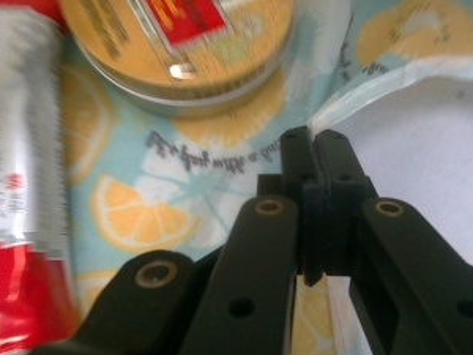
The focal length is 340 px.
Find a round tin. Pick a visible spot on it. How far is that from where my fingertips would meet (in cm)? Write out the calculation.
Where the fingertips would meet: at (301, 174), depth ~ 10.8 cm
Round tin: at (188, 52), depth ~ 10.2 cm
Forward = object depth - fingertip depth = 10.2 - 10.8 = -0.6 cm
Right of the fingertips ~ -3.4 cm
Down from the fingertips ~ -3.6 cm
Total distance = sqrt(forward**2 + right**2 + down**2) = sqrt((-0.6)**2 + (-3.4)**2 + (-3.6)**2) = 5.0 cm
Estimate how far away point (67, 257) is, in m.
0.097
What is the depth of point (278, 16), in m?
0.109
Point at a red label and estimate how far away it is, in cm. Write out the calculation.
Pixel: (188, 19)
Opposite edges: (158, 23), (224, 23)
Span in the image = 224 - 158 = 66 px
True span ~ 2.0 cm
Distance from the camera = focal length * true span / span in the image = 340 * 2.0 / 66 = 10.3 cm
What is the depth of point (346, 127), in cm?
11.6
